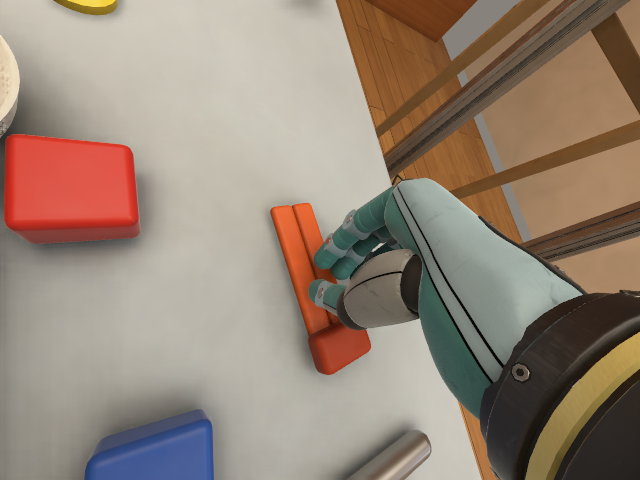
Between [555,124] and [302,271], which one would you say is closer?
[302,271]

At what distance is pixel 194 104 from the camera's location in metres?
0.21

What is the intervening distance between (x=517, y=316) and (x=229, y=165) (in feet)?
0.68

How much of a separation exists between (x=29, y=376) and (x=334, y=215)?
8.63 inches

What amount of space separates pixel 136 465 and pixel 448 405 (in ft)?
0.86

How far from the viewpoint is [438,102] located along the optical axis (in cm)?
229.5

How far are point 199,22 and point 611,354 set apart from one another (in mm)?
332

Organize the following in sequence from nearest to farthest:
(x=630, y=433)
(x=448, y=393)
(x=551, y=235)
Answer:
(x=630, y=433)
(x=448, y=393)
(x=551, y=235)

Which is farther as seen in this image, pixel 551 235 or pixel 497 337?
pixel 551 235

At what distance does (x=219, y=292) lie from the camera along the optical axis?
17.8 centimetres

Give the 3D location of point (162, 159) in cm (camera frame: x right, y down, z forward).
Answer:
(-11.2, -5.7, 18.4)

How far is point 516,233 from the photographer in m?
2.35

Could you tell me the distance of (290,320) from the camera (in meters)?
0.20

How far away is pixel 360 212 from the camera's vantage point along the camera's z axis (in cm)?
16.2

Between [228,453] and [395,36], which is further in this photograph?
[395,36]

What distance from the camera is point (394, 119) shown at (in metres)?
0.96

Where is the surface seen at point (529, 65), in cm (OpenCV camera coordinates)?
(33.3, -27.7, 41.2)

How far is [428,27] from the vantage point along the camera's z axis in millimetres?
2495

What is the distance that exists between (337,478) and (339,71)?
40.8cm

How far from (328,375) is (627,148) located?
304.2 cm

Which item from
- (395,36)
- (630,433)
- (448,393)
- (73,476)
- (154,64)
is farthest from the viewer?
(395,36)

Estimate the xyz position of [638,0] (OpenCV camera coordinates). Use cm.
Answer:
(231.0, -173.7, 188.0)

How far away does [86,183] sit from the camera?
13.2cm
